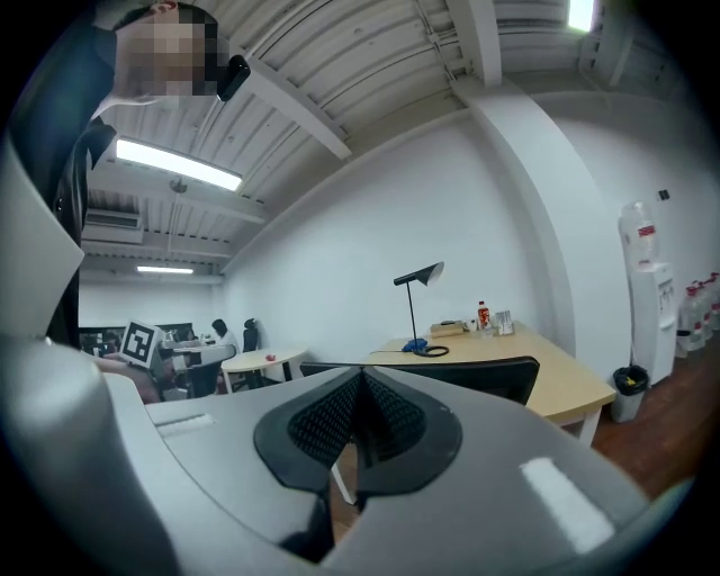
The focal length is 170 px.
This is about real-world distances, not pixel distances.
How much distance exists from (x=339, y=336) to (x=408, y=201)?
1557mm

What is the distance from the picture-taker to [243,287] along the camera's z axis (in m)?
3.14

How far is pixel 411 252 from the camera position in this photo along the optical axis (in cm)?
144.3

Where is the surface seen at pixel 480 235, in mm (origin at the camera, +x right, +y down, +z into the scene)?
(926, -372, 1151)

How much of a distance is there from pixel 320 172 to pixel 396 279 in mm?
1804

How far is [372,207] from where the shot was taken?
64.29 inches

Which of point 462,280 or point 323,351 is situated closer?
point 462,280

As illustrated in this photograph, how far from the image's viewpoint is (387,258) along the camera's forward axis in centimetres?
155.4

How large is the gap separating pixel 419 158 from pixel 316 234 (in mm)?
1424

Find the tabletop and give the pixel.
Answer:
(529, 353)

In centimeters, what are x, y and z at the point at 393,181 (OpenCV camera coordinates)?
(29.9, -100.2, 151.9)

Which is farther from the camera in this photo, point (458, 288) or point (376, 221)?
point (376, 221)

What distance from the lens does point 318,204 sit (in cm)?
202.6

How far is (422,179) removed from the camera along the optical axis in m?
1.38

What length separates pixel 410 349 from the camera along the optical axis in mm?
999

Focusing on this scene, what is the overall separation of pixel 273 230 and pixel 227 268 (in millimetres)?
2404

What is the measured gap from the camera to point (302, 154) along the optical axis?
1.80 meters

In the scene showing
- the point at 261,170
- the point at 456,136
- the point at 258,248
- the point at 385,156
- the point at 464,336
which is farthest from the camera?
the point at 258,248
